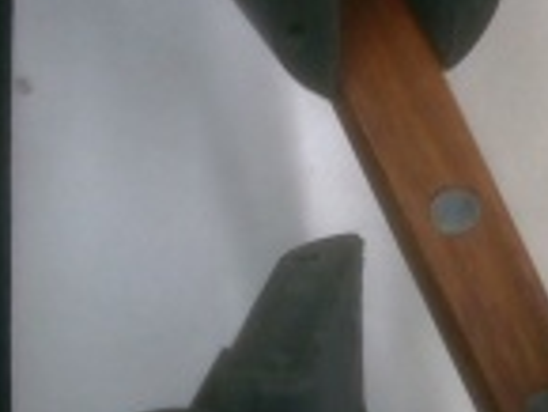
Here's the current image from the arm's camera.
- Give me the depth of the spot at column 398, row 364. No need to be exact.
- 14 cm
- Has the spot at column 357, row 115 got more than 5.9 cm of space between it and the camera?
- yes
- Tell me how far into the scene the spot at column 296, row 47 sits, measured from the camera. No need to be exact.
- 10 cm
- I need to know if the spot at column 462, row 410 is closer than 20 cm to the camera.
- yes
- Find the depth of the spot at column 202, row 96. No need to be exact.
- 16 cm
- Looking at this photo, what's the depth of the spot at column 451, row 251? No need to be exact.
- 10 cm
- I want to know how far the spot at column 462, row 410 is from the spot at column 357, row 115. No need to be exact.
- 7 cm
